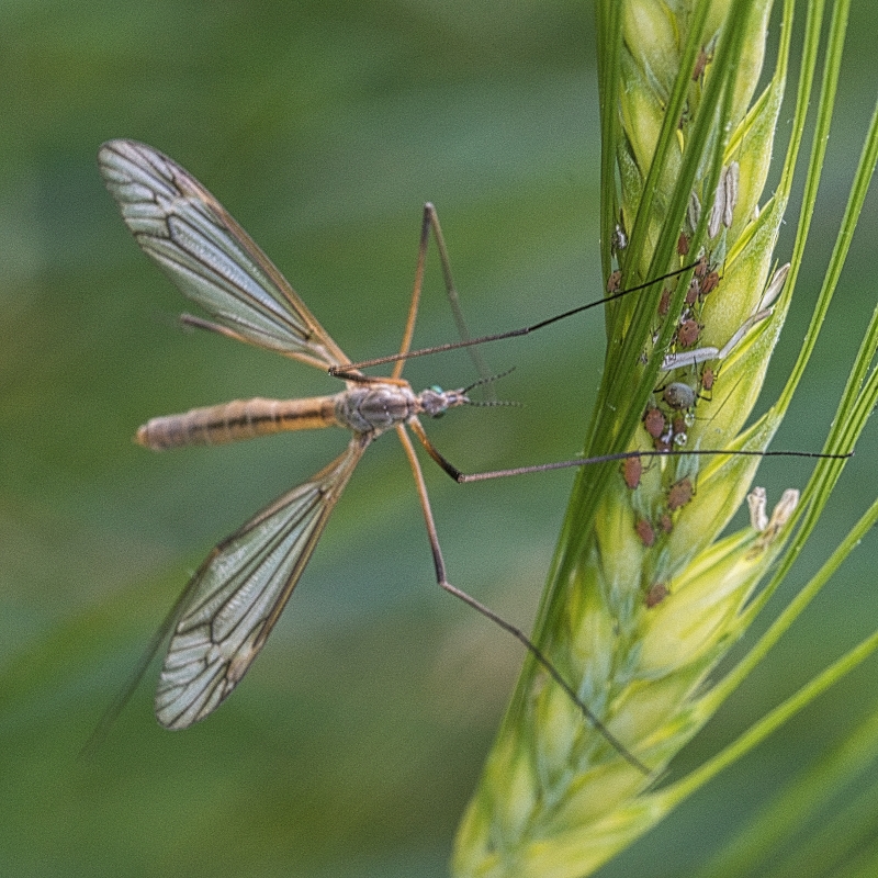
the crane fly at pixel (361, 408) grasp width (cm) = 3.4
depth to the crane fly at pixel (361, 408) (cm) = 7.8
